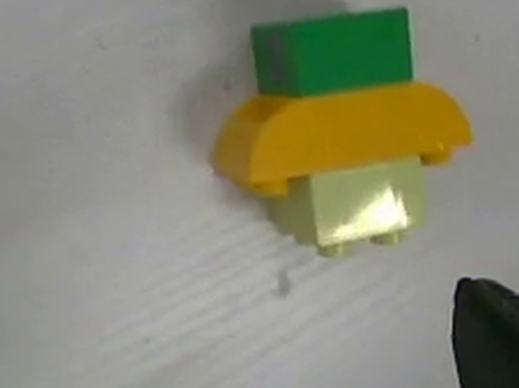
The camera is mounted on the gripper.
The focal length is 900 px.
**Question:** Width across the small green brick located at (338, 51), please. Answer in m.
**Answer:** 0.018 m

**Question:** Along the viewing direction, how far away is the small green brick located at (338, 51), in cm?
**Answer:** 22.2 cm

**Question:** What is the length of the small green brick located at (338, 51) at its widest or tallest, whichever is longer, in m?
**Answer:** 0.042 m

